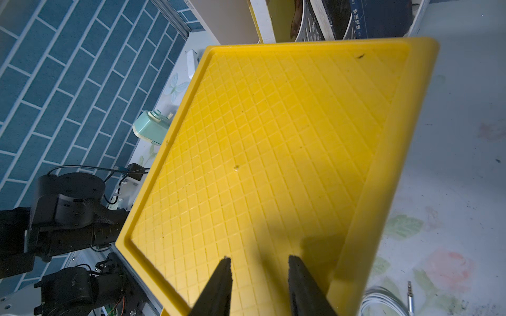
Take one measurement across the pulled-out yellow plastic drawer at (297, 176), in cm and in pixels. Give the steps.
Physical size ≈ 17.7 cm
Endpoints: (166, 135), (389, 205)
Apparent size = √((389 - 166)² + (205 - 135)²) = 234 px
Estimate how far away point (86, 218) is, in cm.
28.4
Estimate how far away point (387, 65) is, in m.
0.105
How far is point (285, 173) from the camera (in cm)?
11.5
